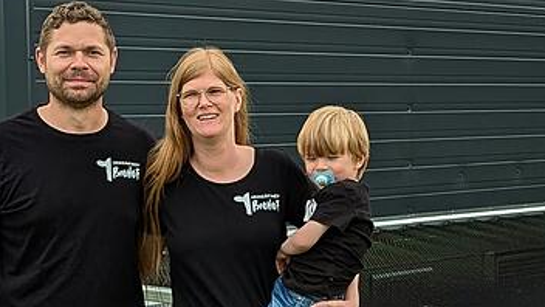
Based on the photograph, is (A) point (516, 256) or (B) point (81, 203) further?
(A) point (516, 256)

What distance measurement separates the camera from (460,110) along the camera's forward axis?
22.6 feet

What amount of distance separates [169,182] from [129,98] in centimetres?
212

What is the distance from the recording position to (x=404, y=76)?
653 centimetres

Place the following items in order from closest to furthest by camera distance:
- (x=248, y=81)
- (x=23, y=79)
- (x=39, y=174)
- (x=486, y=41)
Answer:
1. (x=39, y=174)
2. (x=23, y=79)
3. (x=248, y=81)
4. (x=486, y=41)

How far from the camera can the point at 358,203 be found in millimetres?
3141

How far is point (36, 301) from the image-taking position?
292cm

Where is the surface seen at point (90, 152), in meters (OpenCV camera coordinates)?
(-0.43, 0.00, 2.97)

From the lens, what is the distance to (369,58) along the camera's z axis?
633 centimetres

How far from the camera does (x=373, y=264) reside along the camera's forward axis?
5.46 meters

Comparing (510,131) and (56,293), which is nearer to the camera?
(56,293)

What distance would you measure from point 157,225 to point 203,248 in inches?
5.5

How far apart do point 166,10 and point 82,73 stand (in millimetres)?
2413

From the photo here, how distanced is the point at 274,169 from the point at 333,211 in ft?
0.59

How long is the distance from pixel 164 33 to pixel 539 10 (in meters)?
2.99

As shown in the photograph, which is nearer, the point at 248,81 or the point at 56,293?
the point at 56,293

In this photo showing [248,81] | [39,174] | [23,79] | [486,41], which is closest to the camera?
[39,174]

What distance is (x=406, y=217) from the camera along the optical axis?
6.55 metres

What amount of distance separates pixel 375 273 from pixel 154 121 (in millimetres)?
1131

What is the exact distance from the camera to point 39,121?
9.80 feet

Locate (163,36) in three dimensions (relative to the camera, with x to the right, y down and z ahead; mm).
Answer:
(-460, -492, 5298)

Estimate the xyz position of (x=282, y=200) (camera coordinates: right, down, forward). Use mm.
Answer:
(25, 117, 3094)

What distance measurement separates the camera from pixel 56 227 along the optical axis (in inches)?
114
